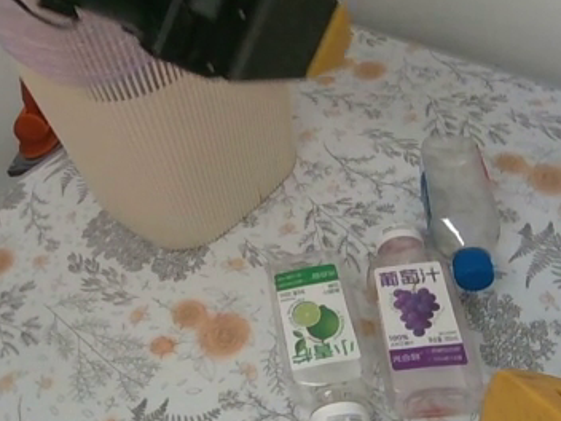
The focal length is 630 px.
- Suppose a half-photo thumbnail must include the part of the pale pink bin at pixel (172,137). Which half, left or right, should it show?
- Left
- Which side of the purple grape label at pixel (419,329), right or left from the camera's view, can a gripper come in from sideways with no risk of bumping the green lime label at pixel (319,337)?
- Right
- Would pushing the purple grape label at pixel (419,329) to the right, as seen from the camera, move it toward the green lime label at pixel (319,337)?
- No
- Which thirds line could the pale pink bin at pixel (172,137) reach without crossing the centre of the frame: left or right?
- Left
